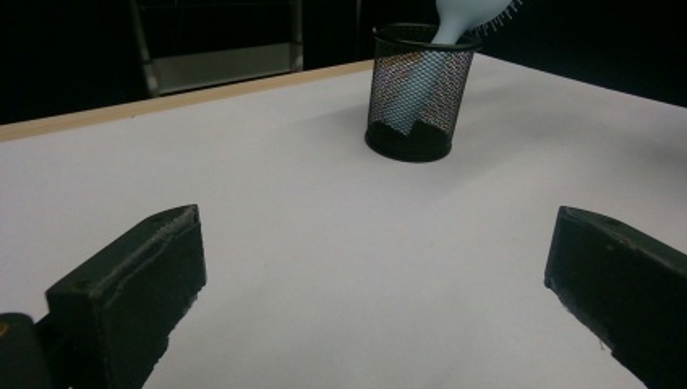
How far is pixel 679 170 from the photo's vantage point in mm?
335

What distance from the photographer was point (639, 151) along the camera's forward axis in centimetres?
36.5

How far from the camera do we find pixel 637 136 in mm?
394

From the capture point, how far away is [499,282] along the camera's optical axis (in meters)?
0.21

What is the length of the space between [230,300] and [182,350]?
3.2 centimetres

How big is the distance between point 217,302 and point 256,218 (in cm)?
7.0

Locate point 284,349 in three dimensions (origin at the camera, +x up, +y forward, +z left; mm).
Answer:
(-72, 164, 28)

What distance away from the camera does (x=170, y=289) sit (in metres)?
0.07

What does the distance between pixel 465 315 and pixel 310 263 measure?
91 millimetres

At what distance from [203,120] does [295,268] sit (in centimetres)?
22.0

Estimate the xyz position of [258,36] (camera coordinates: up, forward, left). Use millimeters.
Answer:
(786, 1743, 423)

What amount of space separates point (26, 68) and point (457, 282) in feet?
4.97

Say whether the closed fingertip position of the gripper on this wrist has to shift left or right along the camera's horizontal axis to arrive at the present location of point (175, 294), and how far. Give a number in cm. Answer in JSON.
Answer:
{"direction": "left", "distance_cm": 4.4}

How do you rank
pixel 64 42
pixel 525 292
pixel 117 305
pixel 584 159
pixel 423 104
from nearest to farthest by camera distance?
pixel 117 305, pixel 525 292, pixel 423 104, pixel 584 159, pixel 64 42

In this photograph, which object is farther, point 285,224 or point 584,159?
point 584,159

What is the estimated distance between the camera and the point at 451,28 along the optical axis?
283mm

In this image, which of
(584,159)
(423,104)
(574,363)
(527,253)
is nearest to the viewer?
(574,363)

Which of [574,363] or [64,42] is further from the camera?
[64,42]

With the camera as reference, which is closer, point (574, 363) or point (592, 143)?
point (574, 363)

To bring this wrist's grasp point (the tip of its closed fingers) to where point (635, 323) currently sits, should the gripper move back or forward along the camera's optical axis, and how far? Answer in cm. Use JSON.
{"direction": "back", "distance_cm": 4.7}

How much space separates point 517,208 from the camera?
26.7cm

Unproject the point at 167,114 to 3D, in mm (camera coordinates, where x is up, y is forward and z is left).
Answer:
(82, 358, 180)

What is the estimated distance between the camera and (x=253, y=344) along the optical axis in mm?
164

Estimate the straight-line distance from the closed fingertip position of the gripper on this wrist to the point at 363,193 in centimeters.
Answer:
15.6

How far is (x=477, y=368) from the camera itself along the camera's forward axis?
0.16 meters

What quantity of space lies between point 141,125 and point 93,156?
61mm

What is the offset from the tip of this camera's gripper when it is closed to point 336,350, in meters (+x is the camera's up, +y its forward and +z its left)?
(-0.066, 0.051, 0.013)
